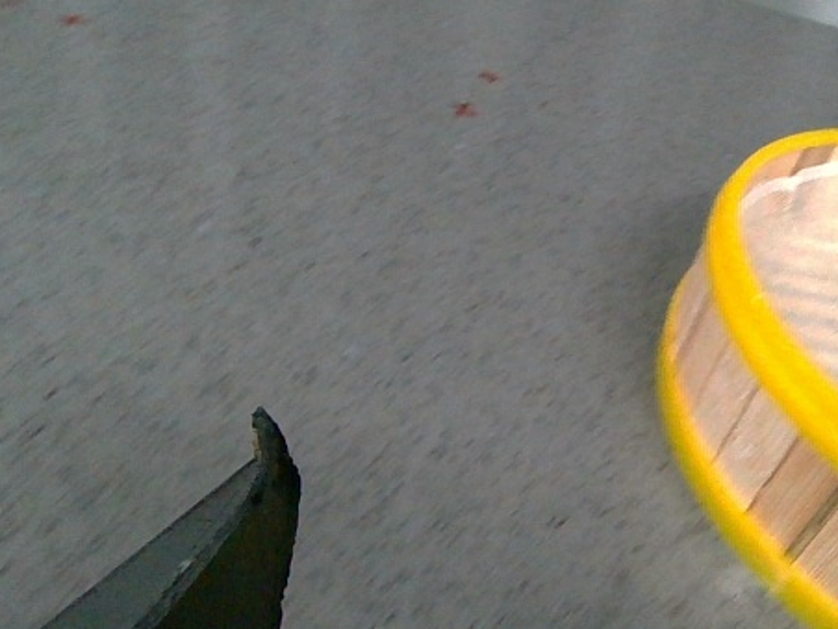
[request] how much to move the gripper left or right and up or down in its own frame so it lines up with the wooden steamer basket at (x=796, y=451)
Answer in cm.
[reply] 5.9 to the right, 5.7 down
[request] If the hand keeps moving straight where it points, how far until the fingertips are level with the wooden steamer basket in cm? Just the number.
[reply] 6.8
